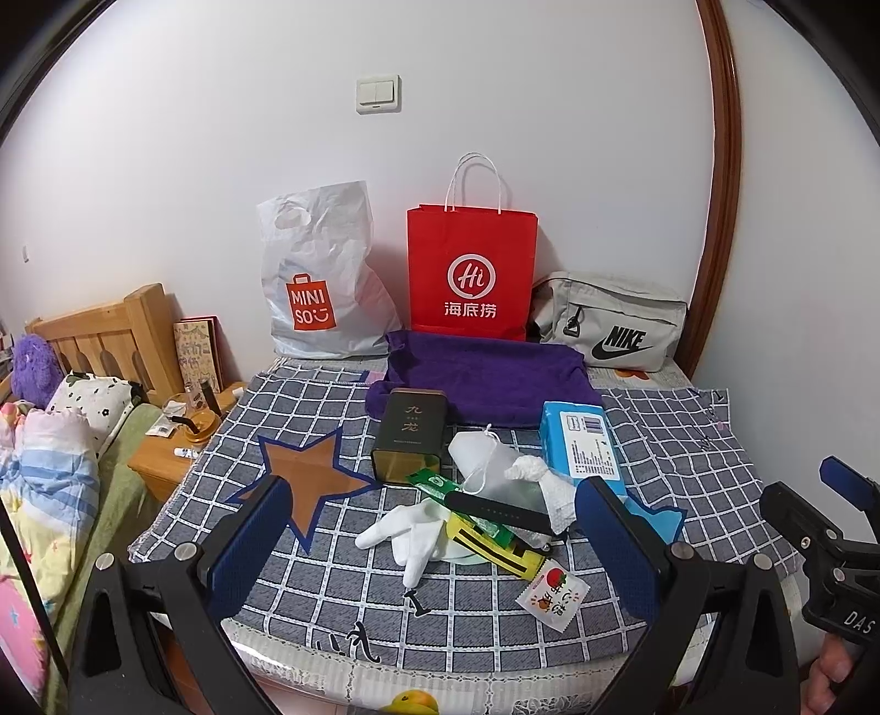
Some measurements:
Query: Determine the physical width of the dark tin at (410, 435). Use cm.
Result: 7.9 cm wide.
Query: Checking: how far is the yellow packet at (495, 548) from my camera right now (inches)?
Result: It's 11.7 in away.
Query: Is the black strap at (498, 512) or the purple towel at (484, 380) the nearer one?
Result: The black strap, by the look of it.
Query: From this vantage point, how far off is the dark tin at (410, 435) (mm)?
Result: 388 mm.
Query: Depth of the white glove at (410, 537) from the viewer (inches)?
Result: Roughly 12.0 in from the viewpoint.
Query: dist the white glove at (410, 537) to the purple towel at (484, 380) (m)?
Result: roughly 0.340 m
